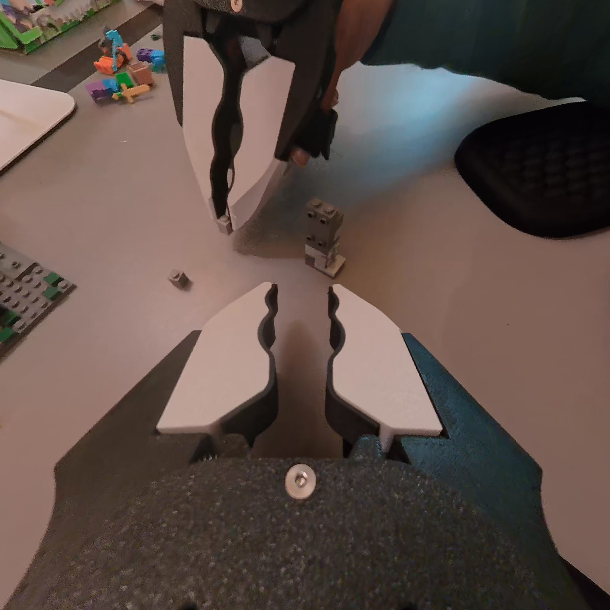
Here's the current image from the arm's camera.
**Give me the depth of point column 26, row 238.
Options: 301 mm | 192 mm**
192 mm

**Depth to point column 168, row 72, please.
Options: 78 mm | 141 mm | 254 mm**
141 mm

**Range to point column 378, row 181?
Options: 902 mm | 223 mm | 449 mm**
223 mm

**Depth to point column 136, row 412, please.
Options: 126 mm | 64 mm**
64 mm

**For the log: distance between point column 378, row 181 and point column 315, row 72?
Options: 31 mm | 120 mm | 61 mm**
120 mm

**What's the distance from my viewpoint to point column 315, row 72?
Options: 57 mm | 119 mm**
119 mm

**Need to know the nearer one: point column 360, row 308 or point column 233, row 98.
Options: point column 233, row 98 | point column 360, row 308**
point column 360, row 308

